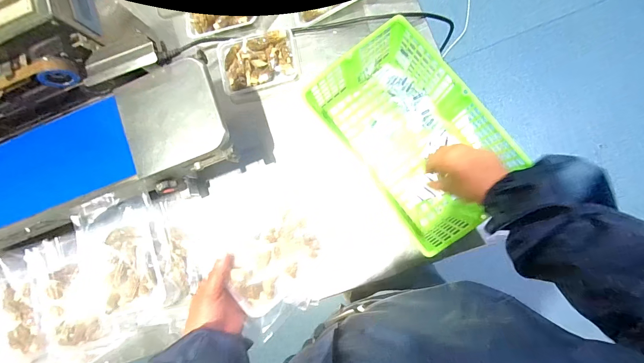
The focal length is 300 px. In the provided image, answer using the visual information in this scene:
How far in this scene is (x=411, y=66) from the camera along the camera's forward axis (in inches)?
22.43

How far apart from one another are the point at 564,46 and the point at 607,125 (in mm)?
406

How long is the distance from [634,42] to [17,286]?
210.5cm

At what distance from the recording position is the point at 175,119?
0.474 meters

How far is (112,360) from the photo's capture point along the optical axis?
2.131 ft

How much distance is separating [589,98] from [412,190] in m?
1.268

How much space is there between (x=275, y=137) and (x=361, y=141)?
18.1cm

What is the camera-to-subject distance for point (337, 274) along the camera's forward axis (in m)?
0.617

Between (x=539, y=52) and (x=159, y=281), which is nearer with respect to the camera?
(x=159, y=281)

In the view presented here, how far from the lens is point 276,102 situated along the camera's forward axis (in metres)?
0.639

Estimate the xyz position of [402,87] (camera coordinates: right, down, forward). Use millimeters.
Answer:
(152, -177, 573)

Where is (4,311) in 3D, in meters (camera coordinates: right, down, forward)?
(-0.623, 0.256, 0.596)

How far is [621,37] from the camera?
4.064 ft

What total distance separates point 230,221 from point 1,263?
1.446 feet

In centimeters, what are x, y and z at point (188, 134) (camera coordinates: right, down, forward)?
(-20.6, -7.2, 46.9)

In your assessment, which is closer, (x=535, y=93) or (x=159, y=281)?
(x=159, y=281)

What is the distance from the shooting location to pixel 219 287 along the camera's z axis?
40.1 cm

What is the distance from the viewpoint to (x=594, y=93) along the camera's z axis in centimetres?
129.8

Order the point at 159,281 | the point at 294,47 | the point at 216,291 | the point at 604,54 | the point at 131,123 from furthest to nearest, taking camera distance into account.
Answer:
the point at 604,54 → the point at 294,47 → the point at 159,281 → the point at 131,123 → the point at 216,291

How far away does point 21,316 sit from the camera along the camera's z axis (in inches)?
23.33

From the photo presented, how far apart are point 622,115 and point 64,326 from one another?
1.976 metres

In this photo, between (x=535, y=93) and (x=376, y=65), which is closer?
(x=376, y=65)

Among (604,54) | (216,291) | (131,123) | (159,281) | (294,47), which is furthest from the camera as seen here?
(604,54)
